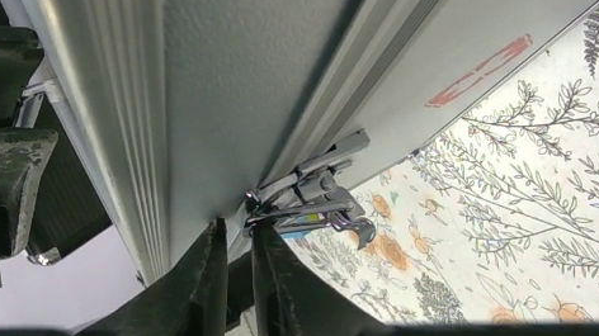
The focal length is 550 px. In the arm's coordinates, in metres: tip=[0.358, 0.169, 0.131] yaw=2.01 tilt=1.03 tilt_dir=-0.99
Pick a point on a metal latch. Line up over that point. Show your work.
Metal latch: at (305, 202)
Spot straight below the gripper: (581, 42)
Offset right in the image ≈ 0.005 m (as if seen from straight overhead; perspective puts the point's pixel left of the landing spot)
Offset up in the image ≈ 0.008 m (as if seen from straight overhead; perspective puts the point's pixel below the landing spot)
Image right, in the arm's axes = (cos(yaw), sin(yaw)) = (cos(2.01), sin(2.01)) = (-0.425, 0.905)
Image up, in the arm's axes = (-sin(yaw), cos(yaw)) = (-0.905, -0.425)
Move = offset right × image right + offset up × image up = 0.005 × (-0.425, 0.905) + 0.008 × (-0.905, -0.425) = (-0.009, 0.001) m
Goal = tip + move = (0.358, 0.169) + (-0.009, 0.001) = (0.349, 0.170) m
Length of the move = √((-0.009)² + 0.001²) = 0.009 m
Already lined up (within 0.02 m)? 0.009 < 0.02, so yes
